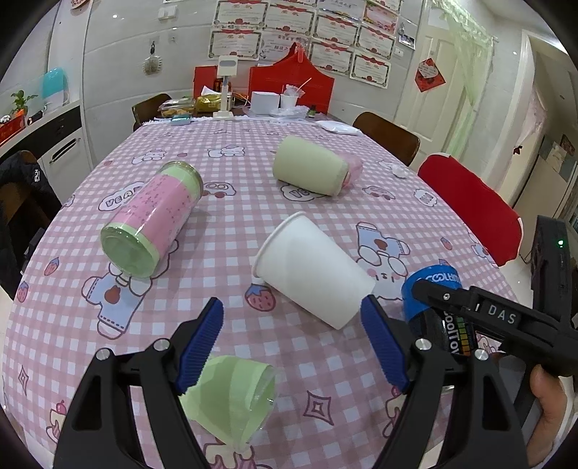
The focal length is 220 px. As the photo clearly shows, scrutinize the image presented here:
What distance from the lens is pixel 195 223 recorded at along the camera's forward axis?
0.260 meters

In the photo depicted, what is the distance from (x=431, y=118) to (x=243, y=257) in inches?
94.50

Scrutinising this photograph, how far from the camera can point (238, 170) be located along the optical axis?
1.225 ft

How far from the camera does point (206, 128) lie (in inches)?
21.58

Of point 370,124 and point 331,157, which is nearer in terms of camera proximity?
point 331,157

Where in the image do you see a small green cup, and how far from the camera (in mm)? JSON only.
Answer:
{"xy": [235, 393], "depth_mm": 87}

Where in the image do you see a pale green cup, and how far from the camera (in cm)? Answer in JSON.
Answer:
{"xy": [307, 166], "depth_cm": 31.1}

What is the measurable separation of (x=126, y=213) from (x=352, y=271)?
0.198 m

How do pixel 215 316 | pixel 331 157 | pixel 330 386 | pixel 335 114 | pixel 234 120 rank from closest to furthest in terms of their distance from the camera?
pixel 215 316
pixel 330 386
pixel 331 157
pixel 234 120
pixel 335 114

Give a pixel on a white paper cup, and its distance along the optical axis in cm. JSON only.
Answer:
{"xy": [311, 271], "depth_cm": 16.4}

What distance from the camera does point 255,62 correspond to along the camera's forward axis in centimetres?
90.3

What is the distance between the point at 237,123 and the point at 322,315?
0.640 m

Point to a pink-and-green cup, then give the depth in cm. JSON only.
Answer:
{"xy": [154, 217], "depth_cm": 17.1}

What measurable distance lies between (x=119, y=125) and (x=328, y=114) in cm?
122.4

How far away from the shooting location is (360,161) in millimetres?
377

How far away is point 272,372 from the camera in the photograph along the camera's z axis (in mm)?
117

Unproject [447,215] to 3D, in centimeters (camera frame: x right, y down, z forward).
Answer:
(35.1, -5.7, 40.5)

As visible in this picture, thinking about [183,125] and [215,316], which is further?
[183,125]

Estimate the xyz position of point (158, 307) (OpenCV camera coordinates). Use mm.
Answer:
(-120, 61, 170)

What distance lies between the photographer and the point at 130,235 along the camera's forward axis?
148mm

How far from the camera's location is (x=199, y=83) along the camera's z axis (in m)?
0.798
